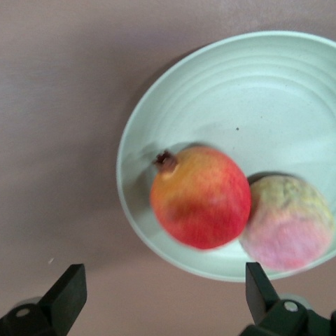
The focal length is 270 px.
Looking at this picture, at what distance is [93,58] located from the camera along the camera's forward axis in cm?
20.7

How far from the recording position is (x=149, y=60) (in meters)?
0.204

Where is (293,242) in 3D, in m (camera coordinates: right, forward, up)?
(0.096, 0.200, -0.057)

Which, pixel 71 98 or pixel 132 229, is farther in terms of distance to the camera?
pixel 132 229

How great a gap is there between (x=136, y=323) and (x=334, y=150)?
1.024ft

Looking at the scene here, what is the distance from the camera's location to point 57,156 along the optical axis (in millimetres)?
248

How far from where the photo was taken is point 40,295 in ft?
1.112

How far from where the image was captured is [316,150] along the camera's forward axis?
0.220 m

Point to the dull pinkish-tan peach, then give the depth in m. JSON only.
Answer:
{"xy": [287, 223], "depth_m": 0.201}

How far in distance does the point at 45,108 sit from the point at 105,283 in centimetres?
20.9

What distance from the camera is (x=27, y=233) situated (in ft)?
0.962

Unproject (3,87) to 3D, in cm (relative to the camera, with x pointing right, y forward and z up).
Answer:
(-13.2, 22.3, 6.5)

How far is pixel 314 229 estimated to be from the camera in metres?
0.200

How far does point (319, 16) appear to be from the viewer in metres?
0.180

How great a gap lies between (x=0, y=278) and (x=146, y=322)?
7.27 inches

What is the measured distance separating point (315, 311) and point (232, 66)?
0.308 m

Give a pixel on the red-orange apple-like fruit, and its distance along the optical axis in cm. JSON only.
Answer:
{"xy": [200, 196], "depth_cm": 19.1}

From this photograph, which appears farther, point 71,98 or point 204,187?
point 71,98

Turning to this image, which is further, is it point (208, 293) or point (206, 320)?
point (206, 320)
